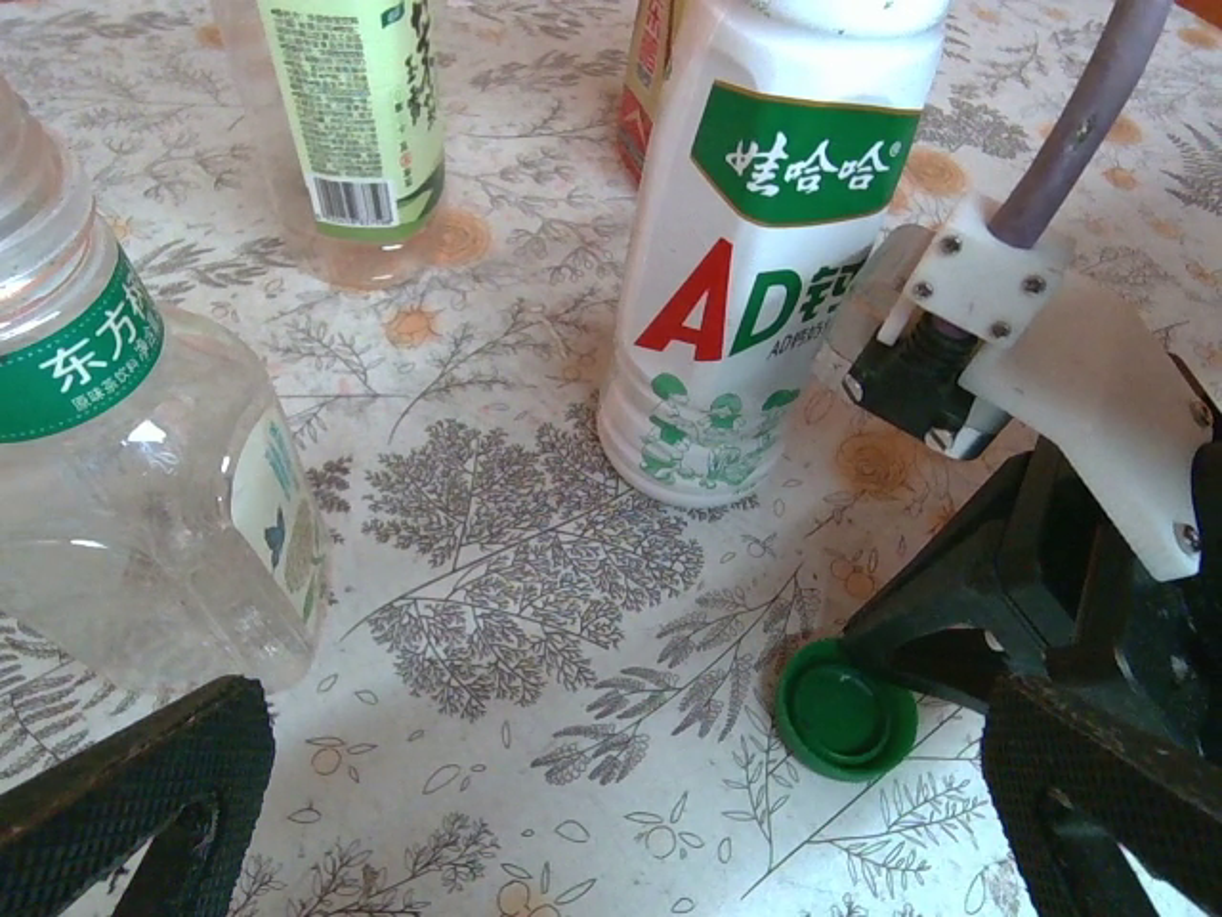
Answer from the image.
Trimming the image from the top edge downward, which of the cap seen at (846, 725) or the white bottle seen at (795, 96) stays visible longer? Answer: the cap
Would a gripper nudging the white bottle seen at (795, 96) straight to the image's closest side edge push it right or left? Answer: right
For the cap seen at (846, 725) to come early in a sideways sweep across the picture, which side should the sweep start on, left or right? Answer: right
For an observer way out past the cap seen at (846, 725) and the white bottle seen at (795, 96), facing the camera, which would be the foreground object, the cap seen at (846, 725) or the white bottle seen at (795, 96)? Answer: the cap
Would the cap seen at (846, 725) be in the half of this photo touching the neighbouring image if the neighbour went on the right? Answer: yes
